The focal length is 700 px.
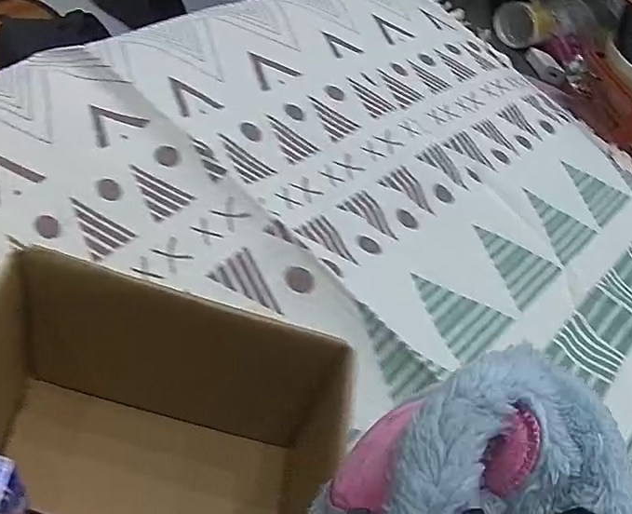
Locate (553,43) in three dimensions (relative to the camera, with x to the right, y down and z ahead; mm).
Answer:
(297, -287, 839)

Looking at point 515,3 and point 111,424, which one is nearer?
point 111,424

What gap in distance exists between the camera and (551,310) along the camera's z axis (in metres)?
0.49

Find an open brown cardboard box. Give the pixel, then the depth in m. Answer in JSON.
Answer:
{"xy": [129, 411], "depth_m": 0.336}

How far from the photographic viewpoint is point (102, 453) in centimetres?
31.6

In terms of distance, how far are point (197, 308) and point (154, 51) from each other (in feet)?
1.01

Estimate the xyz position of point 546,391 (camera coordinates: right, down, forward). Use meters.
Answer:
(0.054, 0.031, 0.155)

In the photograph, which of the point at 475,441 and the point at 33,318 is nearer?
the point at 475,441

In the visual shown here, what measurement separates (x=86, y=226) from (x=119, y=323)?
0.12 m

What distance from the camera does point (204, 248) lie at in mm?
414

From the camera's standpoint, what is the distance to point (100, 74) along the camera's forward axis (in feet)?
1.55

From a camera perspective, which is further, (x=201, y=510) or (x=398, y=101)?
(x=398, y=101)

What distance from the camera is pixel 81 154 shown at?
1.403 feet

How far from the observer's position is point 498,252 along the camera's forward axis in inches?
20.04

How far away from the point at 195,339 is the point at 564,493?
0.18 metres

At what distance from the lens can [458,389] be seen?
152mm

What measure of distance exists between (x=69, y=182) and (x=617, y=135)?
0.55 meters

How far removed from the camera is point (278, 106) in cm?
52.9
